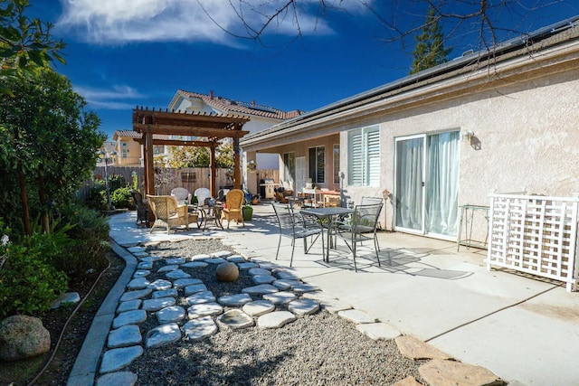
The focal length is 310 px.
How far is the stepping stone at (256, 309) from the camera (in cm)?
343.6
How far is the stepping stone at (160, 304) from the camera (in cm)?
356.4
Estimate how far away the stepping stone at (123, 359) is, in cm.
247.1
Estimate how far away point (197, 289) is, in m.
4.051
